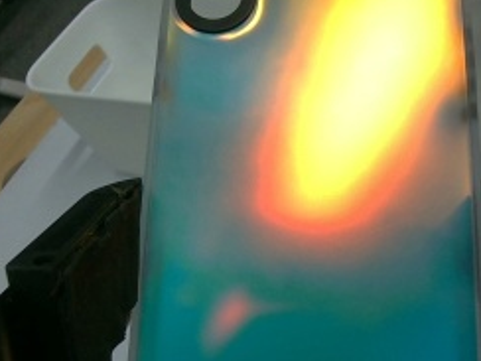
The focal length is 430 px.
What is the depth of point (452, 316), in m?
0.08
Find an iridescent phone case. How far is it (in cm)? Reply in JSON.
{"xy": [304, 328], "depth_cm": 7.8}
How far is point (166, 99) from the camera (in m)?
0.09
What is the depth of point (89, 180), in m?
0.34
